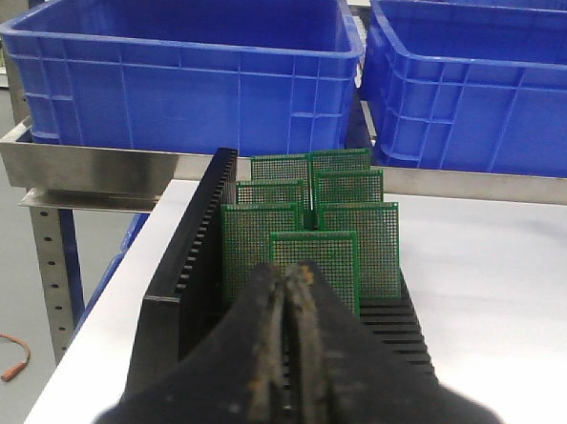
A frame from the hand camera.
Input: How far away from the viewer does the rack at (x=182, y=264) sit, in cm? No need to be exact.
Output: Roughly 29 cm
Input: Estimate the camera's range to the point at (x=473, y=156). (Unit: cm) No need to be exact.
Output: Roughly 61 cm
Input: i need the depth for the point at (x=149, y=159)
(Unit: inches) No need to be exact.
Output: Roughly 24 in
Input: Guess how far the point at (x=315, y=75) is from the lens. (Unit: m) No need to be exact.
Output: Roughly 0.54 m
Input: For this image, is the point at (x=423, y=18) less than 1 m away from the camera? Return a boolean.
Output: True
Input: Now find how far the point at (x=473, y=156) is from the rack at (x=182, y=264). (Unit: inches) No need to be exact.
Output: Roughly 18 in
